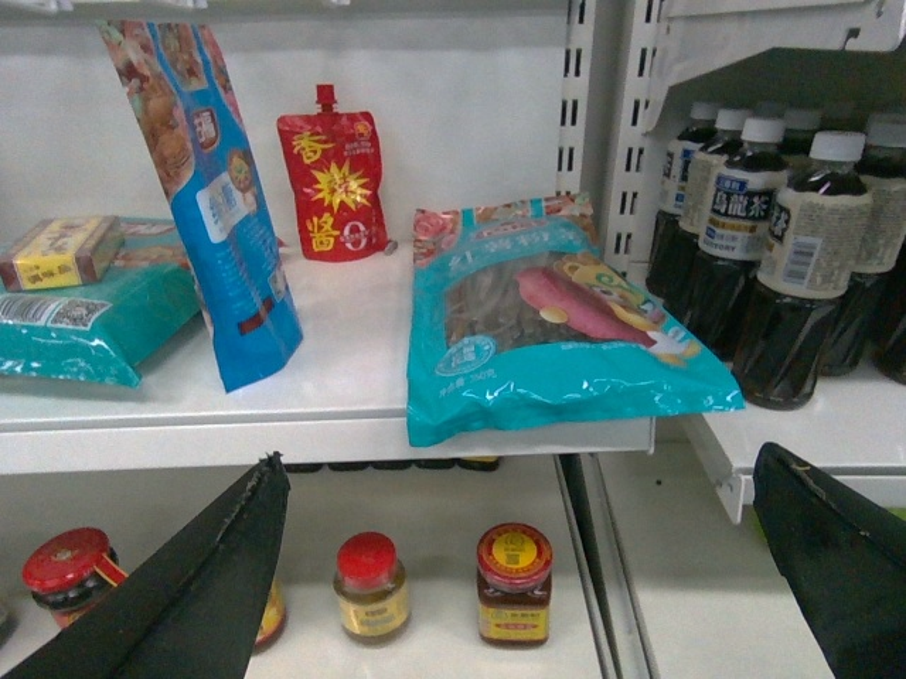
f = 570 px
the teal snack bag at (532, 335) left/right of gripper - right
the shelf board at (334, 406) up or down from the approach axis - down
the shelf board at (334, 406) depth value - 38.2cm
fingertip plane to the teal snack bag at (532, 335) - 25.8cm
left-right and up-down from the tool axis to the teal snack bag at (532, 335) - 3.8cm right; 11.5cm down
